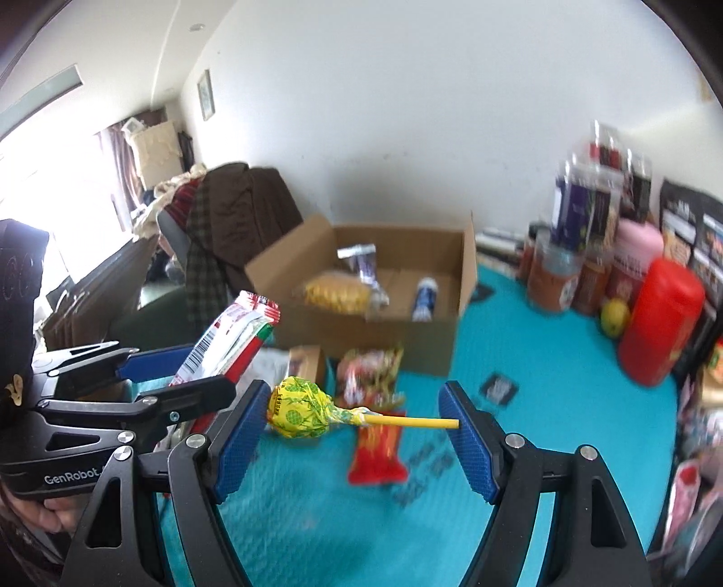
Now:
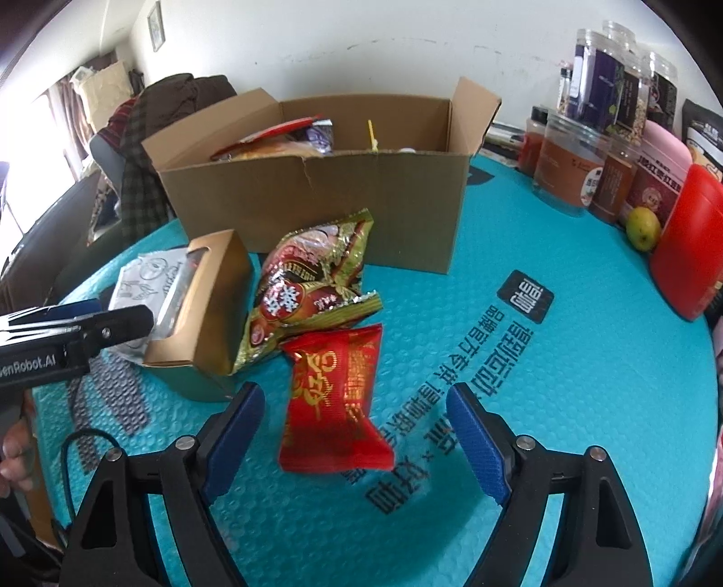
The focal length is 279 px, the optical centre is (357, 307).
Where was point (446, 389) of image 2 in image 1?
[440, 444]
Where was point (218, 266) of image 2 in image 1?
[315, 373]
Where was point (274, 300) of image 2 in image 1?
[351, 396]
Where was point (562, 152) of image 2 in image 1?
[544, 271]
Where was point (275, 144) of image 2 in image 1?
[337, 276]
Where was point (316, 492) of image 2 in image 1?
[366, 495]
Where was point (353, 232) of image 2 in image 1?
[392, 357]
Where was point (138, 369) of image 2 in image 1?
hidden
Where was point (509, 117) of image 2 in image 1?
[515, 225]
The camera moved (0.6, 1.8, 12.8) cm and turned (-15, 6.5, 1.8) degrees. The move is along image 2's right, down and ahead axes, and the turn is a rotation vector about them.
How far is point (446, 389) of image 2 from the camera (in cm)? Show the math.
In image 1: (440, 444)
Lens distortion: too large to triangulate
Estimated depth ≈ 13.5 cm
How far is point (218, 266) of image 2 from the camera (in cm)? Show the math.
In image 1: (315, 373)
Lens distortion: too large to triangulate
Estimated depth ≈ 14.0 cm
